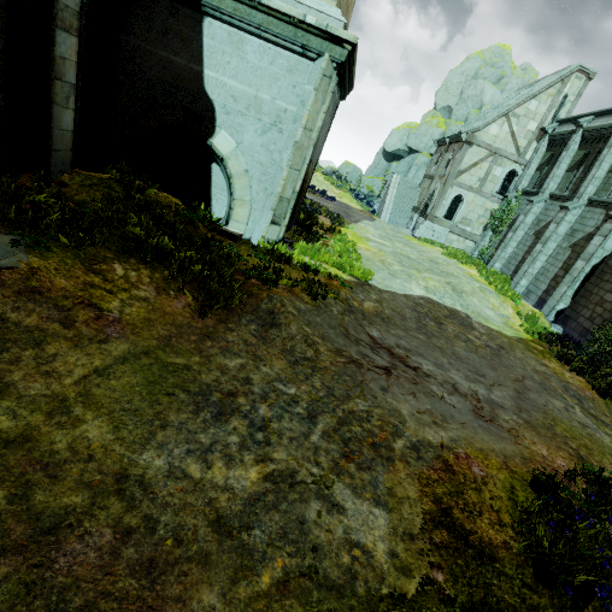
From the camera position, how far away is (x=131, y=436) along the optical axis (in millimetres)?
3868

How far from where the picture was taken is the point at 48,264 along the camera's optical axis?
526cm

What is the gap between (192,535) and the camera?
10.6ft

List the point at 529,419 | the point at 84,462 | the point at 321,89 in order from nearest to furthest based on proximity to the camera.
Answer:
1. the point at 84,462
2. the point at 529,419
3. the point at 321,89

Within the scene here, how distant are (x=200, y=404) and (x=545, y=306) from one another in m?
17.2

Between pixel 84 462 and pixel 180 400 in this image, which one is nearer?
pixel 84 462

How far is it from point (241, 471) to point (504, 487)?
349cm

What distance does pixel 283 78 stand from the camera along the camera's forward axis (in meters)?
8.28

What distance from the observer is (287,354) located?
6.07 m

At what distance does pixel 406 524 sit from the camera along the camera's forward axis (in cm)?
388

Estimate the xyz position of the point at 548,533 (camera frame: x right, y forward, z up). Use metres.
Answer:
(2.84, 4.47, -2.65)

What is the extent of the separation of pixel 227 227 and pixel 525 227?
65.3 ft

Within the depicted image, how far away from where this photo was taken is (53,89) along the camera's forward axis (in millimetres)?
6614

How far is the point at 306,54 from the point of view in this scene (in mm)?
8012

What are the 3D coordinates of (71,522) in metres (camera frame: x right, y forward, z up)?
(-1.78, 3.03, -1.64)

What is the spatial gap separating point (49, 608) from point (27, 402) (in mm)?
1876

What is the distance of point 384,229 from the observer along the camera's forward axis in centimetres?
2599

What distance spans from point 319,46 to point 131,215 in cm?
509

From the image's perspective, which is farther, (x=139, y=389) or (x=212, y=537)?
(x=139, y=389)

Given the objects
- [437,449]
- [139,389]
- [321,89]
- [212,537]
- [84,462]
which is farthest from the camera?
[321,89]

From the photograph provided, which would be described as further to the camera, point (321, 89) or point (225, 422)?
point (321, 89)

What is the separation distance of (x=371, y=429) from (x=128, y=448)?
290 centimetres

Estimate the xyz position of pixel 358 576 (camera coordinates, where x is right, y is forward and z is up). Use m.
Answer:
(0.44, 3.23, -2.24)
